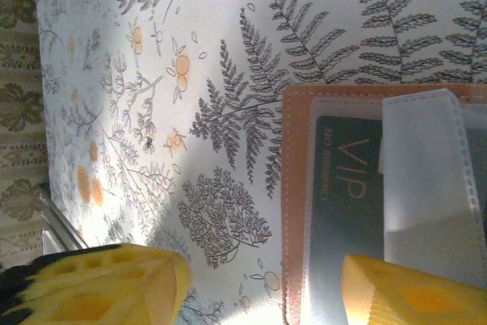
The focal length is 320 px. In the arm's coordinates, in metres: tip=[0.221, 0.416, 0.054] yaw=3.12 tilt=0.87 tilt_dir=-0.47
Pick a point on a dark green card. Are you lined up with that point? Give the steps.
Dark green card: at (346, 225)
Where the gripper would land, going straight down: (318, 244)
Error right in the picture ≈ 0.011 m
Error up in the picture ≈ 0.009 m
Picture right, in the arm's axes = (cos(yaw), sin(yaw)) = (cos(3.12), sin(3.12)) = (-1.000, 0.022)
Picture up, in the arm's axes = (-sin(yaw), cos(yaw)) = (-0.022, -1.000)
Move = error right × picture right + error up × picture up = 0.011 × (-1.000, 0.022) + 0.009 × (-0.022, -1.000) = (-0.011, -0.009) m
Goal = tip + move = (0.221, 0.416) + (-0.011, -0.009) = (0.210, 0.407) m
Distance to move = √((-0.011)² + (-0.009)²) = 0.014 m
Lined up (within 0.02 m)? 0.014 < 0.02, so yes
